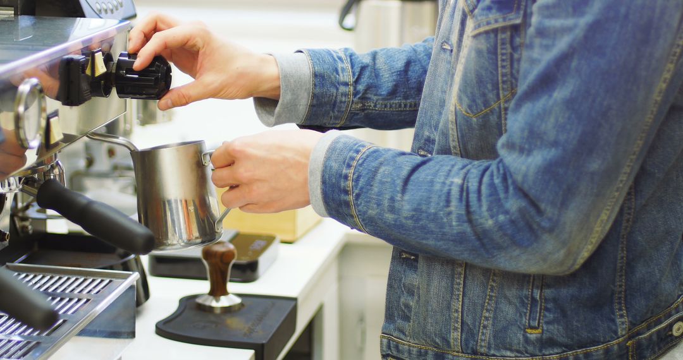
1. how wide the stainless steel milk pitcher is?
3.5 inches
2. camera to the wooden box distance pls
66.3 inches
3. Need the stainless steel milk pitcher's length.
5.7 inches
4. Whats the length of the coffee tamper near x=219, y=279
3.6 inches
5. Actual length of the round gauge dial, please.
2.4 inches
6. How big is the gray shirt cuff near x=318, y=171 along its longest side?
3.1 inches
